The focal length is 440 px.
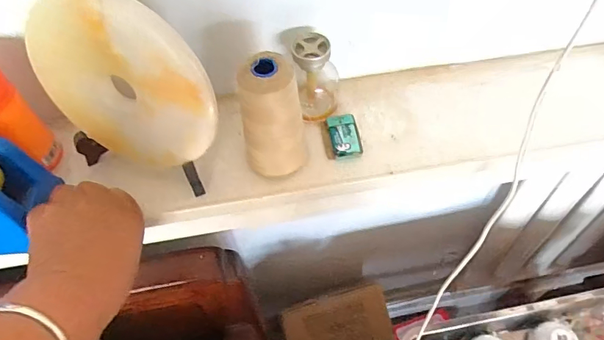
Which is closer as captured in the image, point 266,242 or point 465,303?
point 266,242

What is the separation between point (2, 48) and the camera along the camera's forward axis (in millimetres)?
382

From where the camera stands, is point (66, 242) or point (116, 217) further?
point (116, 217)

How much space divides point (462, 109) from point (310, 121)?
154 mm

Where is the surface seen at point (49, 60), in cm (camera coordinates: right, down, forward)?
(-19.0, -8.3, 34.2)

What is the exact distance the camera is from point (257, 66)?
32.9cm

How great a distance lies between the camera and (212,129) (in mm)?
348

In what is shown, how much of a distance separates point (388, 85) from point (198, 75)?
0.221 m

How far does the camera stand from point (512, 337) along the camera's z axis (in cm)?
63.4

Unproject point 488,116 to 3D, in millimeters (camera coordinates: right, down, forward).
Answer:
(186, -53, 424)

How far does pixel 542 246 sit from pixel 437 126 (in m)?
0.554

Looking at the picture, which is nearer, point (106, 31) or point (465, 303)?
point (106, 31)

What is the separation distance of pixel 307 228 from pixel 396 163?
1.187 ft

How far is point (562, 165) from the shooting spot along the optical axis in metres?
0.639

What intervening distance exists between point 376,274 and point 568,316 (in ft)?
1.355

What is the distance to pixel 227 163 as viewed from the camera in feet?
1.363

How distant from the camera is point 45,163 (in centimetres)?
41.1

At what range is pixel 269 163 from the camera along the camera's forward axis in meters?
0.394

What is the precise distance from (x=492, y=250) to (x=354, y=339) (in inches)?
12.61

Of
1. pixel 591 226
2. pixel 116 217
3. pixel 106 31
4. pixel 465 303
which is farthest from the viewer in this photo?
pixel 465 303

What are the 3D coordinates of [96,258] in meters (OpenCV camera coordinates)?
(-0.145, 0.063, 0.321)

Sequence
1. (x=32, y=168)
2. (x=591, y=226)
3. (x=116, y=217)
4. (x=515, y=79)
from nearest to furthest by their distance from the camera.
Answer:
(x=116, y=217), (x=32, y=168), (x=515, y=79), (x=591, y=226)

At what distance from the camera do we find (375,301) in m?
0.757
